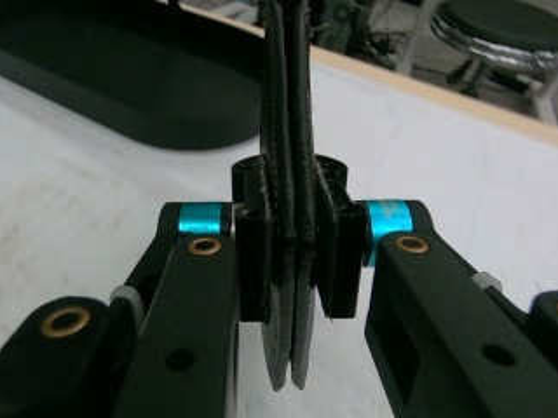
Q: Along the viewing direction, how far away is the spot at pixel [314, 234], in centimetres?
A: 9.1 centimetres, roughly.
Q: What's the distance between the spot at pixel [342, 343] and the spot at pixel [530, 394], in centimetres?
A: About 14.4 centimetres.
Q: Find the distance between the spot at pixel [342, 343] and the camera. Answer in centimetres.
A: It's roughly 18.4 centimetres from the lens.
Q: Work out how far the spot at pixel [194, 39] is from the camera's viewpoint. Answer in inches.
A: About 14.3 inches from the camera.
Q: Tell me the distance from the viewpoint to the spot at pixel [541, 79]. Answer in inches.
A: The depth is 69.2 inches.
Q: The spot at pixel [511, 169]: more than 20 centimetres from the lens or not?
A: Yes
